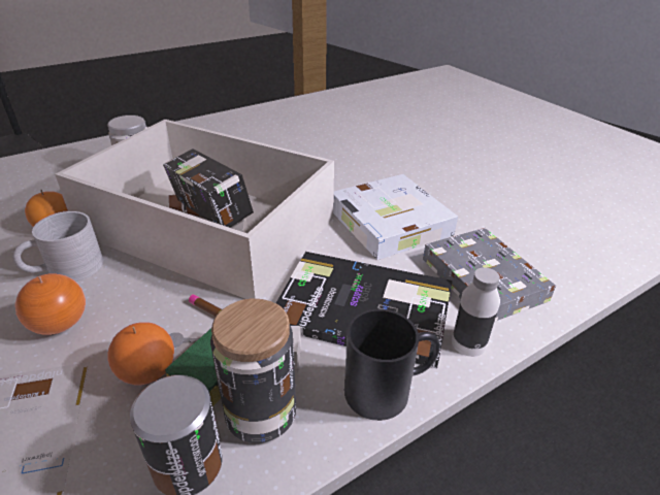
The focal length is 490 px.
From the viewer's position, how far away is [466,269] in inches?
29.75

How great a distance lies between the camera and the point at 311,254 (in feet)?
2.647

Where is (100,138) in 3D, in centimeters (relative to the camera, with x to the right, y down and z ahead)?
(-55.6, -26.4, 119.0)

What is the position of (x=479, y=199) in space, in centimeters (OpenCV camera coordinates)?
(30.0, -9.6, 98.8)

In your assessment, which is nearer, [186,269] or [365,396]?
[365,396]

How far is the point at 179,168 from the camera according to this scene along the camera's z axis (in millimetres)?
833

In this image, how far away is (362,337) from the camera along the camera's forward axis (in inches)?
23.61

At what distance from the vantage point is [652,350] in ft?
5.845

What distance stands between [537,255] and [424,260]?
0.200 metres

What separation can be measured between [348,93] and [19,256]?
1016mm

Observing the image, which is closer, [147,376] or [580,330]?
[147,376]

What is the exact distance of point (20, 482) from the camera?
0.516 metres

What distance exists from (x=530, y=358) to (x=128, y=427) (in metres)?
0.522

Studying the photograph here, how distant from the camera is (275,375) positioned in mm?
493

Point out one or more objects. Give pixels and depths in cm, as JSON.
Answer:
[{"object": "book", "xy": [359, 289], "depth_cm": 74.0}, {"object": "mug", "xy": [383, 378], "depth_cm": 53.5}, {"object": "box", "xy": [393, 216], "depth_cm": 85.8}]

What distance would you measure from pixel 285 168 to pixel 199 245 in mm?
253

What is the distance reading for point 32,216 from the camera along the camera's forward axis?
83.3 cm

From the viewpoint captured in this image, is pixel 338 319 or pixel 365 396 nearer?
pixel 365 396
